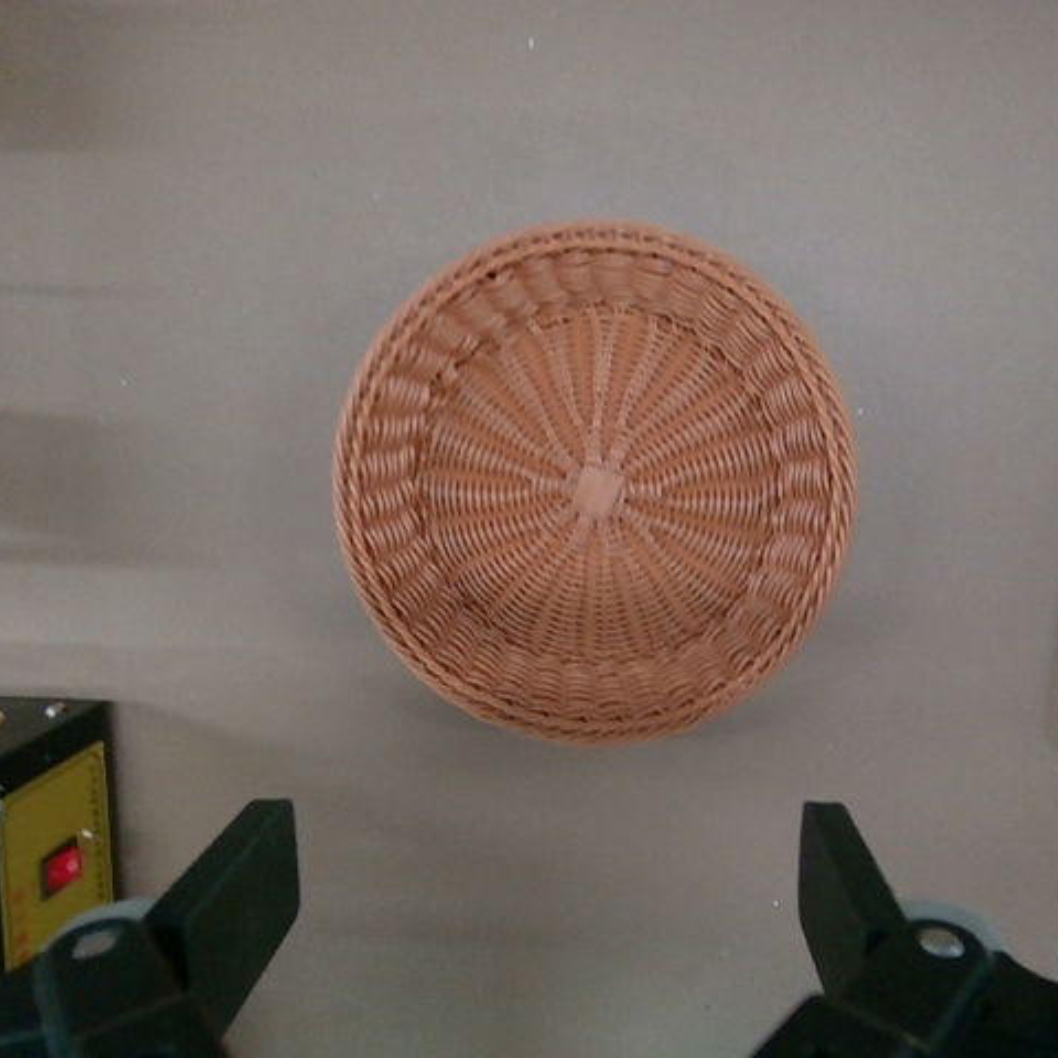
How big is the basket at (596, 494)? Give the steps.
True size ≈ 28.9 cm
Edge pixels: (595, 223), (595, 741)
Apparent size = 741 − 223 = 518 px
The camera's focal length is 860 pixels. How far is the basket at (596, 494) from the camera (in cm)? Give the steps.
Depth = focal length × true size ÷ apparent size = 860 × 28.9 ÷ 518 = 48.0 cm
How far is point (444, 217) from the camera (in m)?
0.514
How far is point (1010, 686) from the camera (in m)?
0.547
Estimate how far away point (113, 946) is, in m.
0.104
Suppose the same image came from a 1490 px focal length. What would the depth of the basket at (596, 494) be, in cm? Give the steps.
Depth = focal length × true size ÷ apparent size = 1490 × 28.9 ÷ 518 = 83.1 cm
